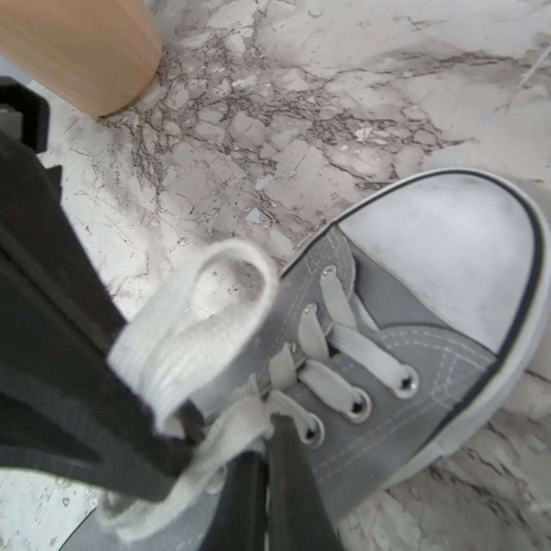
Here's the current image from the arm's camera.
How much lateral travel brings the tool tip in line with the pot at 67,30?
Left by 14.7 cm.
fingertips—the sneaker at 425,315 distance?
Approx. 6.3 cm.
What is the up/down distance the TCP must travel in the tool frame to align with the pot at 67,30?
Up by 11.3 cm.
Measured only along the gripper's pointing direction, how far away from the fingertips is the pot at 67,30?
Approx. 23.1 cm.
